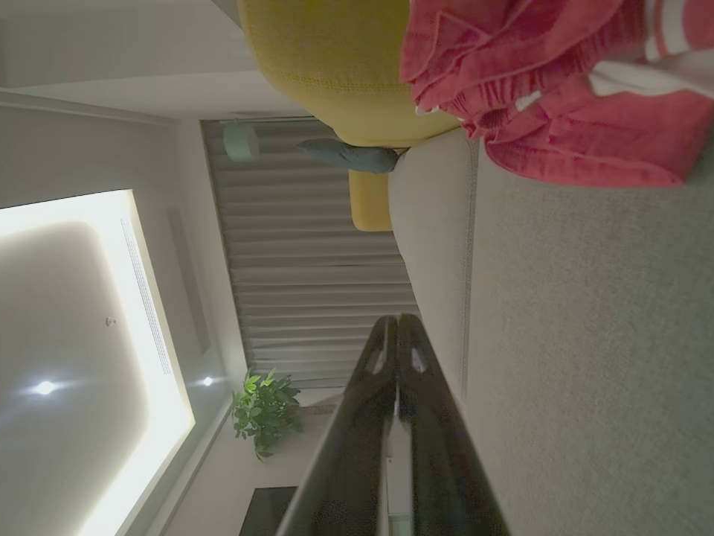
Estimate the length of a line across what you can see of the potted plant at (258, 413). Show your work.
Physical size ≈ 69.8 cm
Edges: (236, 433), (291, 386)
Size in the image = sqrt((291 - 236)^2 + (433 - 386)^2) = 72 px
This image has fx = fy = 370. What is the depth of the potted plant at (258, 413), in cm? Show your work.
Distance from the camera = focal length * physical size / size in the image = 370 * 69.8 / 72 = 358.7 cm
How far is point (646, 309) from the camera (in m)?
0.15
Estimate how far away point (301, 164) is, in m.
3.66
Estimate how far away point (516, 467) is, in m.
0.30
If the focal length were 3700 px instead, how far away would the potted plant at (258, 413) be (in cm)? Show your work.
Distance from the camera = focal length * physical size / size in the image = 3700 * 69.8 / 72 = 3586.9 cm
